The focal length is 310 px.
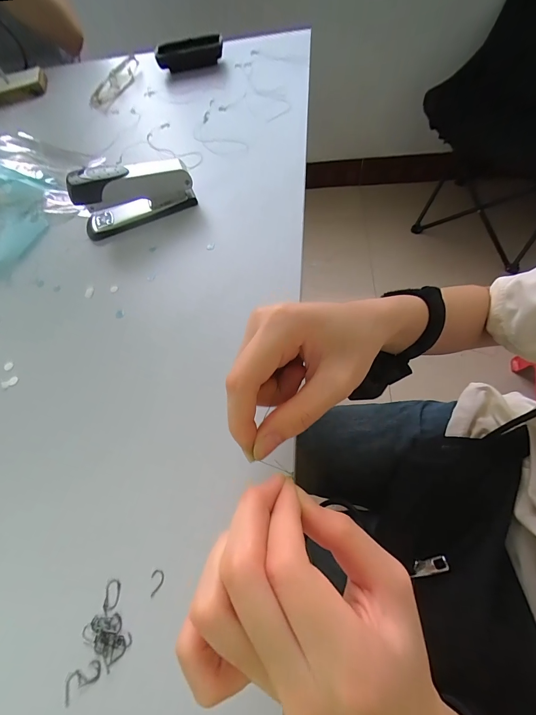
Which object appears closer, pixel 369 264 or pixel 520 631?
pixel 520 631

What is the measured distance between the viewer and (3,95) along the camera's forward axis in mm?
548

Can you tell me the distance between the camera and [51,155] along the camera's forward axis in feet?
1.40

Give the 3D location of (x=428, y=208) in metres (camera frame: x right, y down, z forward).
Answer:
(0.655, -0.608, 1.281)

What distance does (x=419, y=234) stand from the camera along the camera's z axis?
4.329 feet

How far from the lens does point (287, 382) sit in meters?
0.17

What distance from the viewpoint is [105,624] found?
0.571 ft

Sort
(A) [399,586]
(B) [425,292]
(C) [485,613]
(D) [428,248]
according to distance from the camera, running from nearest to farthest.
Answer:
1. (A) [399,586]
2. (B) [425,292]
3. (C) [485,613]
4. (D) [428,248]

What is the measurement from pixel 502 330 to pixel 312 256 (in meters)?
1.16

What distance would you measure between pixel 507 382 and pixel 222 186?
2.296ft

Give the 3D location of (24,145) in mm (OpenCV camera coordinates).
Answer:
(-331, -289, 427)

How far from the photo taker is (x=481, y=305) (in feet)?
0.99

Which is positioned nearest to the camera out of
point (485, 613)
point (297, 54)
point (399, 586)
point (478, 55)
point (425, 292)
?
point (399, 586)

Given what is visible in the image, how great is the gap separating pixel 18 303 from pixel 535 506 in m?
0.52

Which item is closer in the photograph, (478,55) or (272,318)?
(272,318)

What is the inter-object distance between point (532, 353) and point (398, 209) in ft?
4.40

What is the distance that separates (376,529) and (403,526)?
0.085 feet

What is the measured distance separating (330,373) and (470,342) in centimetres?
24.1

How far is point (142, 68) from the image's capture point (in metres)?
0.58

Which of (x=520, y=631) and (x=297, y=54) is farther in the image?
(x=297, y=54)

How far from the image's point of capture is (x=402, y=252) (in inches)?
54.06

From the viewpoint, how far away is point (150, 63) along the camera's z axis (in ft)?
1.82

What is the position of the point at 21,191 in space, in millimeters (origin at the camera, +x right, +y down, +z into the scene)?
(-312, -210, 397)
